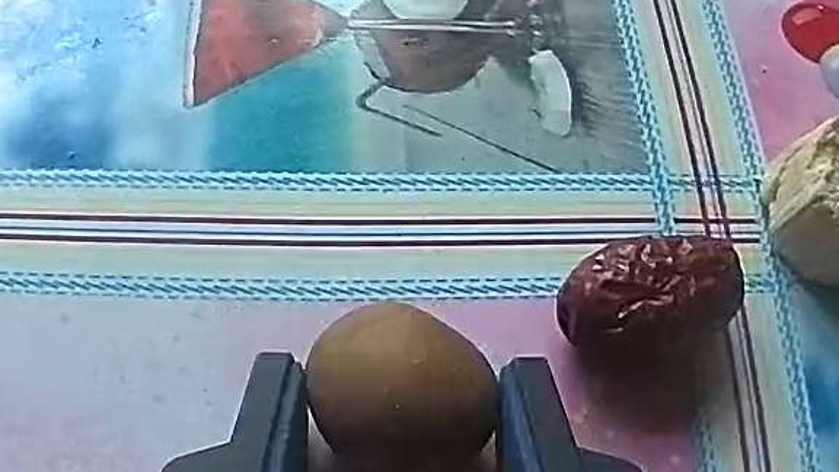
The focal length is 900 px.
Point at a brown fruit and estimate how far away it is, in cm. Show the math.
Pixel: (646, 297)
Opposite edges: (650, 236), (650, 356)
Span in the image = 356 - 236 = 120 px
Actual span ~ 1.8 cm
Depth = focal length * actual span / span in the image = 900 * 1.8 / 120 = 13.5 cm
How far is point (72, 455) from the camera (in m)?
0.123
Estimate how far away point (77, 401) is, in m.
0.127
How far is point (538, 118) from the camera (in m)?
0.158
